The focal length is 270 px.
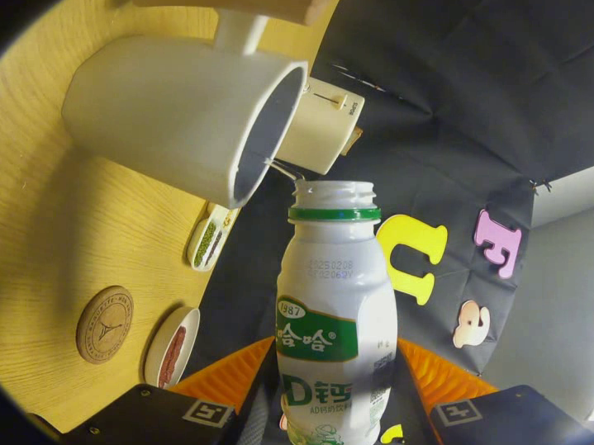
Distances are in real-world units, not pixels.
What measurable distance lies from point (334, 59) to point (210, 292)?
3.536 feet

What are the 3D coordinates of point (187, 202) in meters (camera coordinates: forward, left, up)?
(0.354, 0.152, 0.032)

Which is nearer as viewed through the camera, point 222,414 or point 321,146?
point 222,414

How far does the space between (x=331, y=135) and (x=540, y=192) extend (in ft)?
5.235

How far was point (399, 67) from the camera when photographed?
2.731 ft

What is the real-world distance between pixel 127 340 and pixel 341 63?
1.177m

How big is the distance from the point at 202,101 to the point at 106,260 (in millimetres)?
181

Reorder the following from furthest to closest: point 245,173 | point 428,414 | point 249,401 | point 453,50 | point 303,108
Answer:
point 453,50 → point 303,108 → point 245,173 → point 249,401 → point 428,414

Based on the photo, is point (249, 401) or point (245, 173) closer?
point (249, 401)

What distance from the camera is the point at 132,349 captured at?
0.276m

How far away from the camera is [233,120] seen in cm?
9.6

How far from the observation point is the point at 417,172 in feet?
3.223

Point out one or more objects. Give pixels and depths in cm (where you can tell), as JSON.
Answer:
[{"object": "round brown coaster", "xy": [104, 324]}, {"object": "white cup", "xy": [178, 112], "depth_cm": 9.5}, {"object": "white box", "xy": [322, 124], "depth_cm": 50.4}, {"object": "small white bottle", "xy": [335, 315], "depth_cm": 9.7}, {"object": "wooden table", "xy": [25, 215]}]

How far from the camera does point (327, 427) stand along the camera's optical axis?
0.321ft

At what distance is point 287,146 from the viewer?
61.1 centimetres

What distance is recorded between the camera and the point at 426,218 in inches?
37.75

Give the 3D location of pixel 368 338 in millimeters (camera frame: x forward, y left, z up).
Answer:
(99, -28, -54)

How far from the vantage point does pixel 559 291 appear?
133.1 centimetres
